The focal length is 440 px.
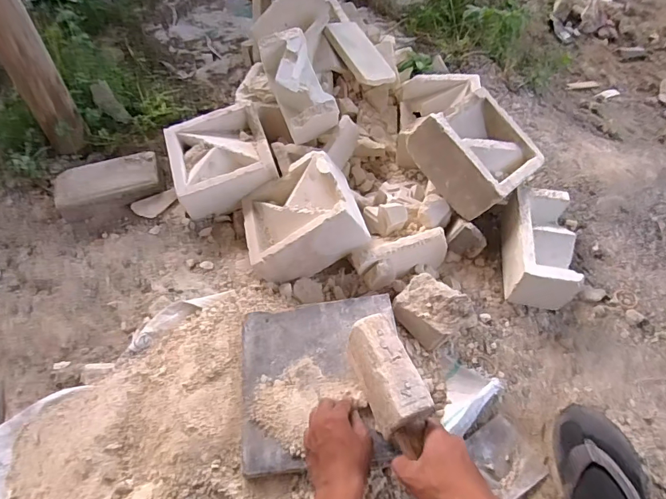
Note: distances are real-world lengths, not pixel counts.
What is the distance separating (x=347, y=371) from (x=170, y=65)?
1085mm

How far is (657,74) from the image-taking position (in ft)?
5.171

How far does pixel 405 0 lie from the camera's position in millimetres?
1346

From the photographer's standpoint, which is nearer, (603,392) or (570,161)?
(603,392)

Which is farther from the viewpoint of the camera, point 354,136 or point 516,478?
point 354,136

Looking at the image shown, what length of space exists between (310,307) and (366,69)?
603 millimetres

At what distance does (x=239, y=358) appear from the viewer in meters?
0.695

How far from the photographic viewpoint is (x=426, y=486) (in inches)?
18.95

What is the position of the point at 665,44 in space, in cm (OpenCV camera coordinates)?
(125.8, -77.8, 168.3)

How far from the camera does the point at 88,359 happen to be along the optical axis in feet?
2.547

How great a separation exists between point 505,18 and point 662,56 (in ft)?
2.743

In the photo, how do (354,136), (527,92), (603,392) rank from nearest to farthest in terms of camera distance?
(603,392)
(354,136)
(527,92)

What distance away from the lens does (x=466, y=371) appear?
0.722 metres

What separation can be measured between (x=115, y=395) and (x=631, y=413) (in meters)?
0.795

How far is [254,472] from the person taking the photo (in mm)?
587

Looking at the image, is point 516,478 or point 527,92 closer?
point 516,478

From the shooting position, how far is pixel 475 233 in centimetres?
82.5

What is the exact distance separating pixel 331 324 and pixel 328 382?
0.097 m

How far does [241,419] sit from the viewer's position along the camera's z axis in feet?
2.080

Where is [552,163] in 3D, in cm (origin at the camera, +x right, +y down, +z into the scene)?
(48.9, -19.0, 98.9)

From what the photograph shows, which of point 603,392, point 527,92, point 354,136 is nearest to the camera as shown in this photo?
point 603,392

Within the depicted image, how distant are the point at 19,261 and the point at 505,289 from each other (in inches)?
37.60

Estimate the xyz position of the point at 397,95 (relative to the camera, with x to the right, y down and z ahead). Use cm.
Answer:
(16.4, -39.1, 112.6)
